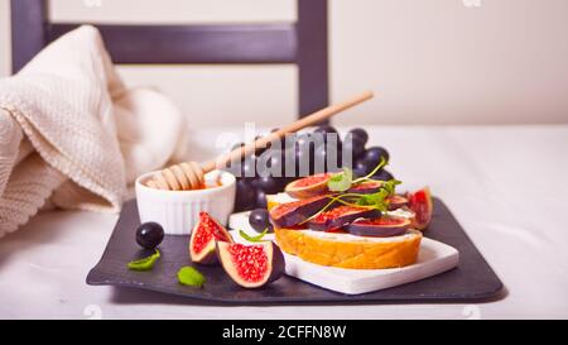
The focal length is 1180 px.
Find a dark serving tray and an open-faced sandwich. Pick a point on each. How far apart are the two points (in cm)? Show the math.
Dark serving tray: pixel (292, 290), depth ~ 78.0 cm
Open-faced sandwich: pixel (350, 221), depth ~ 81.7 cm
Offset across the image ~ 5.9 cm
Depth offset = 81.7 - 78.0 = 3.7 cm
Distance = sqrt(offset across the image**2 + depth offset**2) = sqrt(5.9**2 + 3.7**2) = 7.0 cm
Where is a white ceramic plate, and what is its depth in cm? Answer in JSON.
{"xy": [360, 278], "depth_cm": 77.2}
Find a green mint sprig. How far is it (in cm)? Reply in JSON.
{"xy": [362, 199], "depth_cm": 83.1}
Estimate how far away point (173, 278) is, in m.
0.802
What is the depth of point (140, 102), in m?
1.194
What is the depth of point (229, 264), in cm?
79.6
